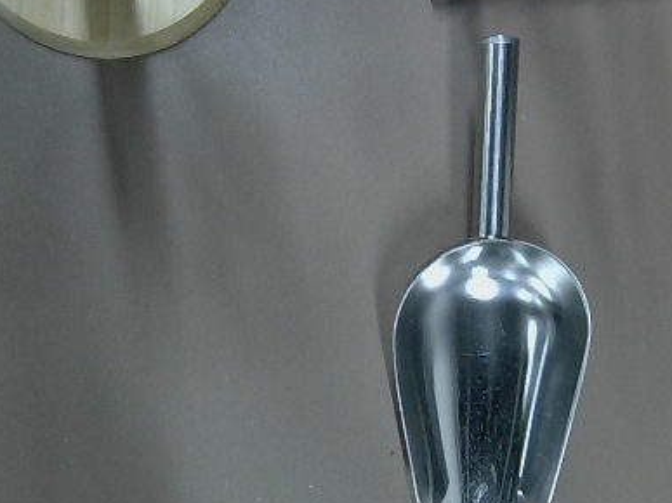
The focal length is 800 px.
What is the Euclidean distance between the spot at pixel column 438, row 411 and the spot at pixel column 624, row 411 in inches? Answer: The distance is about 4.3 inches.
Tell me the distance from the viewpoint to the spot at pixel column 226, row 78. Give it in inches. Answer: The depth is 16.6 inches.
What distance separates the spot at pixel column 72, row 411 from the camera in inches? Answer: 15.7 inches.
